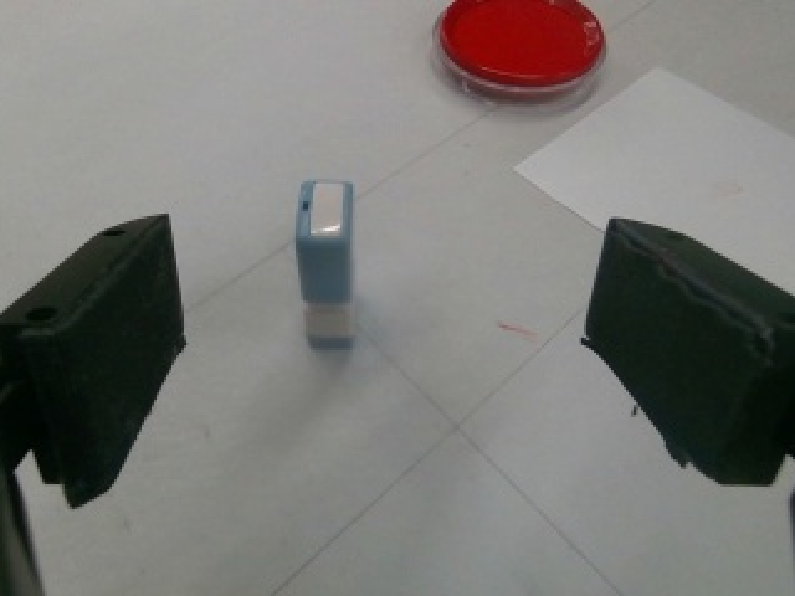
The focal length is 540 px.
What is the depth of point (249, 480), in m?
0.161
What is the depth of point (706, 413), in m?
0.077
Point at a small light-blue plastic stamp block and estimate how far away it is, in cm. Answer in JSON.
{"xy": [321, 261], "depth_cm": 14.1}
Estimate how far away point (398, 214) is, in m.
0.213
